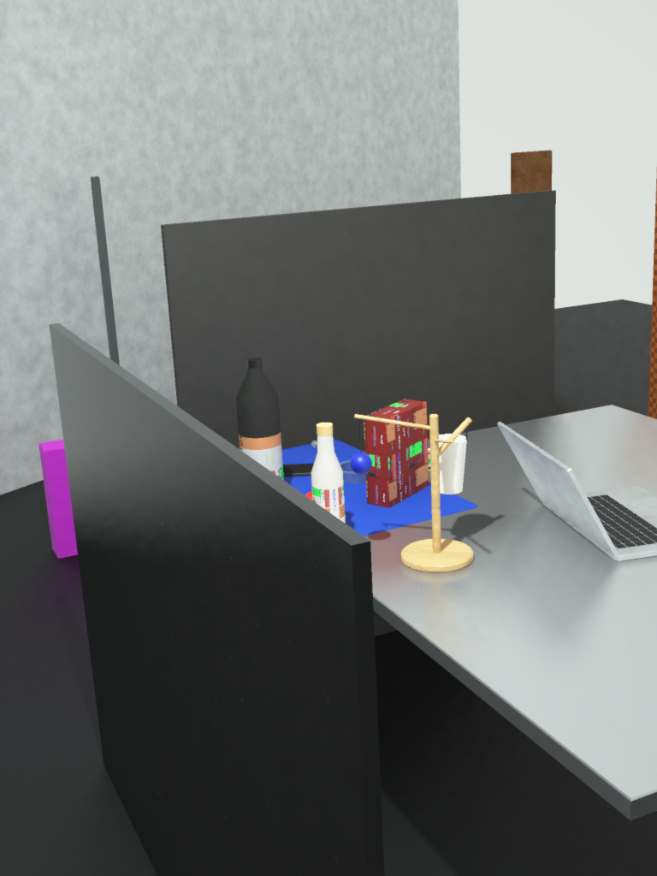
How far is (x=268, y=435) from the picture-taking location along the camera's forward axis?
2227 mm

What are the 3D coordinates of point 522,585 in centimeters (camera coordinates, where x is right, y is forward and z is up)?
(32.9, 184.1, -25.1)

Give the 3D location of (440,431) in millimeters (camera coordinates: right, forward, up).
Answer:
(312, 3032, 18)

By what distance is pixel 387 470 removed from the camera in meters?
2.21

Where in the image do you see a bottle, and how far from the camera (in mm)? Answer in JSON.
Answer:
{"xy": [259, 418], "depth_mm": 2212}

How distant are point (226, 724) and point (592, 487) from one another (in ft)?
3.61

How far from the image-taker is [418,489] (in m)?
2.32

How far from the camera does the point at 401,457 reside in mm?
2248

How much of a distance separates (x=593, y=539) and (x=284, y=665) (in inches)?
36.46

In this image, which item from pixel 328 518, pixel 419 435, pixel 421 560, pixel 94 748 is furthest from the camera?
pixel 94 748

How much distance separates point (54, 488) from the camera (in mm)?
3714

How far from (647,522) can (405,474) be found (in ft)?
1.64

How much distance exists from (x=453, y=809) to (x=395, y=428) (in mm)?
830

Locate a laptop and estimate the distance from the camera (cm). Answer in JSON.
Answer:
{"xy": [572, 506], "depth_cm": 197.7}

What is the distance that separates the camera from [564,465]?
6.116 ft

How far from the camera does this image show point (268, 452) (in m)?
2.24

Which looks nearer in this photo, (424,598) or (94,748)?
(424,598)

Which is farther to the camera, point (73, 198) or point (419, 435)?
point (73, 198)

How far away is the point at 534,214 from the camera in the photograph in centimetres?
299.4
